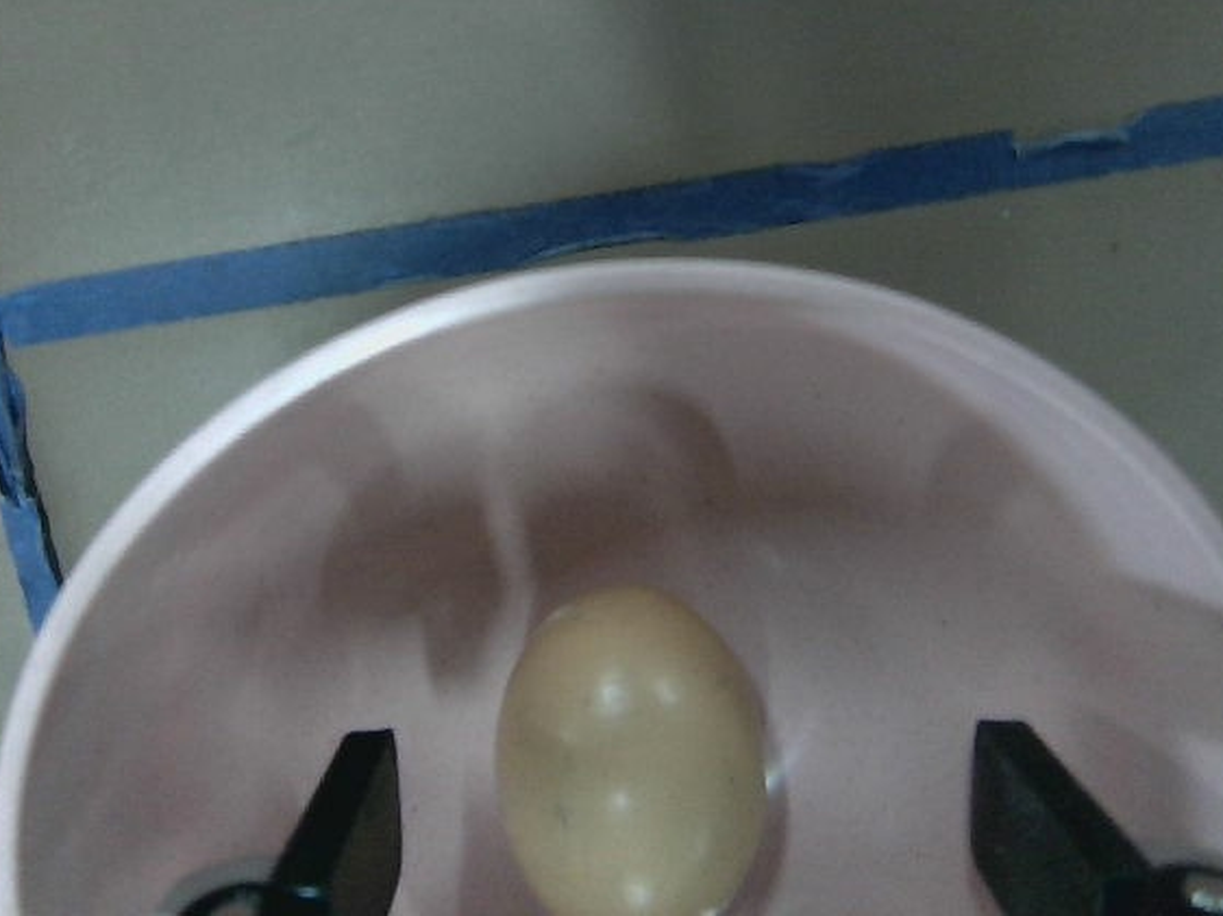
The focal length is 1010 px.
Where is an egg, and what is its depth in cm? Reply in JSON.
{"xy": [629, 721], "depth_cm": 14.6}
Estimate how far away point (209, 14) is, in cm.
15.8
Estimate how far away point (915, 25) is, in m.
0.161
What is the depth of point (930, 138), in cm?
16.5
